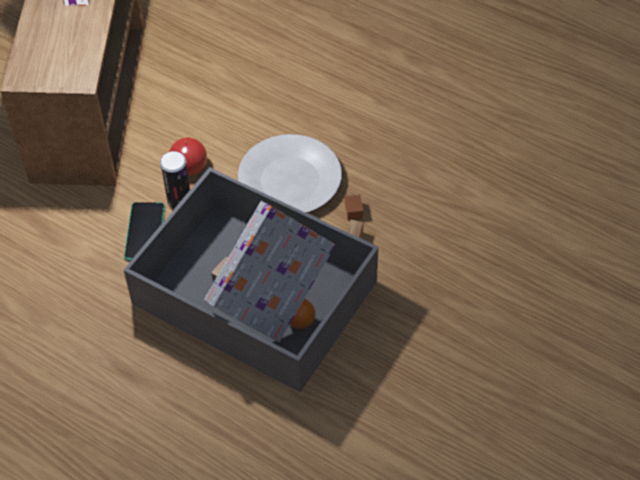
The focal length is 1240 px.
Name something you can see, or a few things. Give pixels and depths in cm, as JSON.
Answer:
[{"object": "box", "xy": [269, 272], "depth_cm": 235.1}, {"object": "block", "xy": [353, 207], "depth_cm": 260.8}]

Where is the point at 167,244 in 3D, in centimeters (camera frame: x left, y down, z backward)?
(31.0, 0.9, -251.9)

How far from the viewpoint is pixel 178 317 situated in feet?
7.97

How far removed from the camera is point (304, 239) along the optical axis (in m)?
2.37

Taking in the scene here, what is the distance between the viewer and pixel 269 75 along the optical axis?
9.434 feet

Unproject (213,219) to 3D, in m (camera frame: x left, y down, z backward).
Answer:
(0.225, -0.043, -2.625)

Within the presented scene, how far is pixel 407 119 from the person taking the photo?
2.79 meters

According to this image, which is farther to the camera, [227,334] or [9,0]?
[9,0]

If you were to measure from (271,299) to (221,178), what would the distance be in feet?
1.06

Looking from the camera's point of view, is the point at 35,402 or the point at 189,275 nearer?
the point at 35,402

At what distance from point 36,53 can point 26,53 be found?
2.0 cm

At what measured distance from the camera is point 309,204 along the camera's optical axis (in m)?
2.63

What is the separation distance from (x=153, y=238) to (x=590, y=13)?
1.24 meters

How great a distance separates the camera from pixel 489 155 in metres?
2.73

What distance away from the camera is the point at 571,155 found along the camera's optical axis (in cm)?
272.2

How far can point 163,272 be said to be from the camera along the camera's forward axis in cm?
254.6

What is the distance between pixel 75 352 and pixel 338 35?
1.02m

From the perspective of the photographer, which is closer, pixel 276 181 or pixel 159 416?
pixel 159 416
